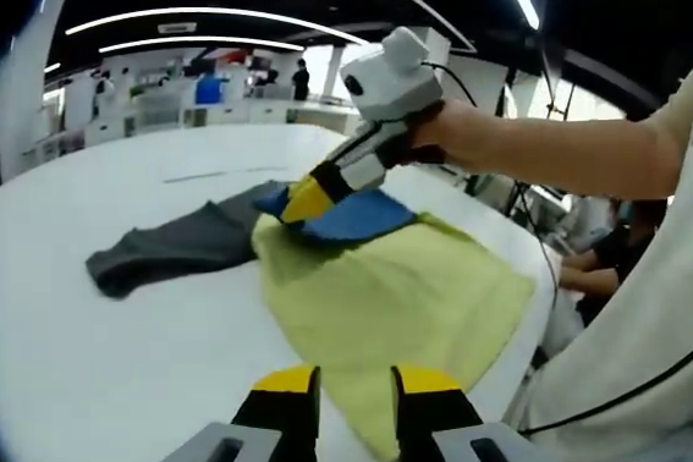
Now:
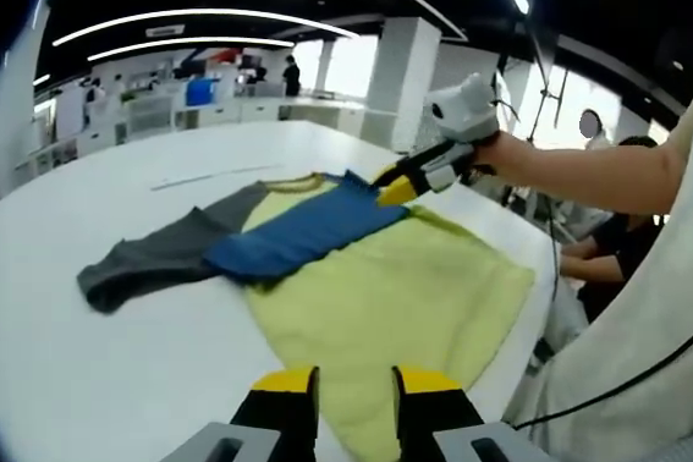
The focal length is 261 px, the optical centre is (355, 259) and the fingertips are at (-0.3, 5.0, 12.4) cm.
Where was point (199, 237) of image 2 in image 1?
[213, 230]
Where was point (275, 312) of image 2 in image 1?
[287, 306]
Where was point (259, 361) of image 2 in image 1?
[271, 351]
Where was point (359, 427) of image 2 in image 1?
[370, 416]
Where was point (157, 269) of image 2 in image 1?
[169, 258]
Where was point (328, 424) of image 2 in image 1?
[340, 413]
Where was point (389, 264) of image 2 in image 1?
[394, 267]
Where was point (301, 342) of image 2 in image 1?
[311, 337]
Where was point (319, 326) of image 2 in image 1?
[328, 323]
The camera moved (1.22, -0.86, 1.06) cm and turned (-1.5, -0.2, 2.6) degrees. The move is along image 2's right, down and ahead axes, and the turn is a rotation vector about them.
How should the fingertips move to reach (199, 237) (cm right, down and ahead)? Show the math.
Same point in image 1: (213, 230)
Lens distortion: too large to triangulate
Estimated depth ≈ 28.1 cm
Right of the camera ≈ -19.3 cm
Down from the camera ≈ -2.6 cm
Offset = (right, down, depth) − fingertips = (-19.3, -2.6, 28.1) − (-0.3, 5.0, 12.4) = (-19.0, -7.6, 15.7) cm
Would closing now pinch that exact spot? no
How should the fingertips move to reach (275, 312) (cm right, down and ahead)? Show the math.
Same point in image 1: (287, 306)
Lens distortion: too large to triangulate
Estimated depth ≈ 22.1 cm
Right of the camera ≈ -7.1 cm
Down from the camera ≈ 4.8 cm
Offset = (right, down, depth) − fingertips = (-7.1, 4.8, 22.1) − (-0.3, 5.0, 12.4) = (-6.8, -0.2, 9.7) cm
Would closing now pinch that exact spot? no
